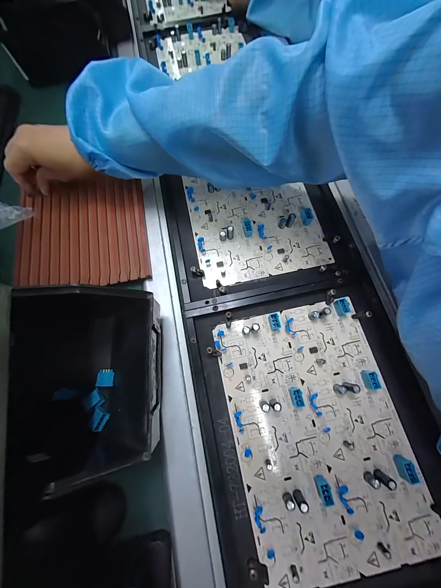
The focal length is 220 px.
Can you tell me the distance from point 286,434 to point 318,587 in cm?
12.7

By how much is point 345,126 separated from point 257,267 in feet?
0.571

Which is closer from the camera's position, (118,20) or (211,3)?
(118,20)

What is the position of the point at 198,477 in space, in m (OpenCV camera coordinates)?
(-0.024, 0.200, 0.234)

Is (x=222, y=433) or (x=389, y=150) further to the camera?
(x=222, y=433)

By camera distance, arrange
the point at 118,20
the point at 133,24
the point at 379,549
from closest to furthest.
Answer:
the point at 379,549 < the point at 118,20 < the point at 133,24

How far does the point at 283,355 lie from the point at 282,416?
0.069 meters

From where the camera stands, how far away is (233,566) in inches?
8.38

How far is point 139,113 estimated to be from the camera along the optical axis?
0.756 ft

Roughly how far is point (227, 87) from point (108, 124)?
0.143 m

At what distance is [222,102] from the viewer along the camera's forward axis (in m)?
0.200

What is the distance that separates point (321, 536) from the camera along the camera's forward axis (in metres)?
0.218

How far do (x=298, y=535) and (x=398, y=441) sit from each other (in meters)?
0.146

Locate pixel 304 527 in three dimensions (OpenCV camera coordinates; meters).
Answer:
(0.086, 0.241, 0.221)

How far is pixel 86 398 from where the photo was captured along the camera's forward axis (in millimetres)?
249

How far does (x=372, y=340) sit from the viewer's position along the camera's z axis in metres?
0.277

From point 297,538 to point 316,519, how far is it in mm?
25

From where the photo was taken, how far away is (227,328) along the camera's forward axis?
0.936 ft

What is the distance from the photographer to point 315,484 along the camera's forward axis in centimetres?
23.0

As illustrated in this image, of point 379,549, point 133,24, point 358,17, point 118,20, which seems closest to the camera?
point 358,17

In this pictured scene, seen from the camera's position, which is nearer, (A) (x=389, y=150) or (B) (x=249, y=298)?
(A) (x=389, y=150)

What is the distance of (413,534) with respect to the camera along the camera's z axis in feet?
0.706

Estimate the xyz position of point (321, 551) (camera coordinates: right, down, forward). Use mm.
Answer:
(100, 256, 214)
